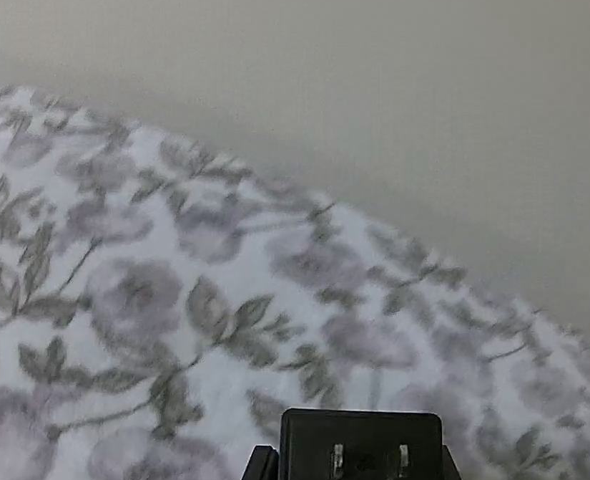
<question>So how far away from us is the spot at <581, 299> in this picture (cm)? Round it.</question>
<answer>38</answer>
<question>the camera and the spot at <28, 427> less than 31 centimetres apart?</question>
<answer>yep</answer>
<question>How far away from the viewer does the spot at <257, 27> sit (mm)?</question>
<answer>372</answer>
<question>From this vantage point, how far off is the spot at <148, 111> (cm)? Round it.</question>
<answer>44</answer>
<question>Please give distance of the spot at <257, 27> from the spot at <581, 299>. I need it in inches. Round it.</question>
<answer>16</answer>
